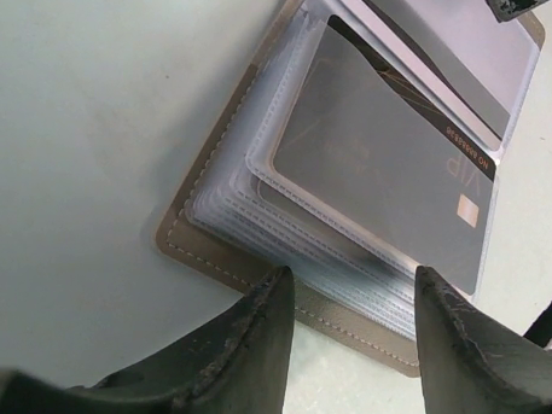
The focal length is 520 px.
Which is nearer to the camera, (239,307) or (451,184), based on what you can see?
(239,307)

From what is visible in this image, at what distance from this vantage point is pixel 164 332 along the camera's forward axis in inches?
5.55

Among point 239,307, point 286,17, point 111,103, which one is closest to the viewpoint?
point 239,307

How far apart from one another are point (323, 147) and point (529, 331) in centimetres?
14.5

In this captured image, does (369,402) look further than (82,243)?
Yes

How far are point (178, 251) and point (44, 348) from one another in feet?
0.122

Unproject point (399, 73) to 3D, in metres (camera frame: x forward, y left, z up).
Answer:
(0.159, -0.039, 0.042)

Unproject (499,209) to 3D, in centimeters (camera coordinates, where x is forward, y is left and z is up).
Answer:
(20.4, -9.3, -0.1)

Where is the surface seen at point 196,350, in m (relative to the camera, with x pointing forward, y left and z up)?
(0.089, 0.013, -0.024)

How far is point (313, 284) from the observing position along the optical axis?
0.148 m

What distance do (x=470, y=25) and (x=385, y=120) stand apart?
0.201 ft

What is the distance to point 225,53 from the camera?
0.488 ft

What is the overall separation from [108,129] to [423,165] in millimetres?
91

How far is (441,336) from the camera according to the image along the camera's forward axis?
0.093 m

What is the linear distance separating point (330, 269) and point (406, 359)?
61 mm

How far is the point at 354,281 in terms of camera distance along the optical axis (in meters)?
0.147

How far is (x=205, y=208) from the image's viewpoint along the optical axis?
13.4cm

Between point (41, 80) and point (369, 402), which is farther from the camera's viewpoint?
point (369, 402)

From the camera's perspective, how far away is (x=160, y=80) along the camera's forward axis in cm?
14.0

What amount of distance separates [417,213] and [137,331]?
0.086 m

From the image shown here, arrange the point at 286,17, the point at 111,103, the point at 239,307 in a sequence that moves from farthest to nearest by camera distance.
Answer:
the point at 286,17
the point at 111,103
the point at 239,307

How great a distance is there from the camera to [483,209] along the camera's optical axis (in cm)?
17.4

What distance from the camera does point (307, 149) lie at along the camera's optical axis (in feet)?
0.448
